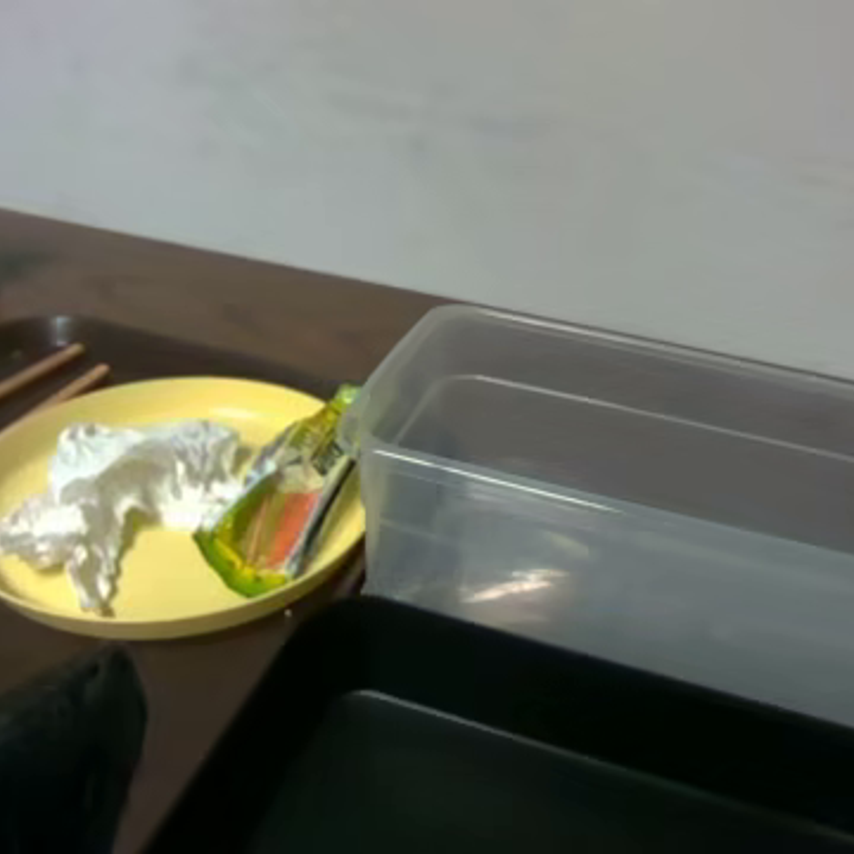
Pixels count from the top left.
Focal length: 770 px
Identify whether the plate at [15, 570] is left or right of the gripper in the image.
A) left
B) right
A
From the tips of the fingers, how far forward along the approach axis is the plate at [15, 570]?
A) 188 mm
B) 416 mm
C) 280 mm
A
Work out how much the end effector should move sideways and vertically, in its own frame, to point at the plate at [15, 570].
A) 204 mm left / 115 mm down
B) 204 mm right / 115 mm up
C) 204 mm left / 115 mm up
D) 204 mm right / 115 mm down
A
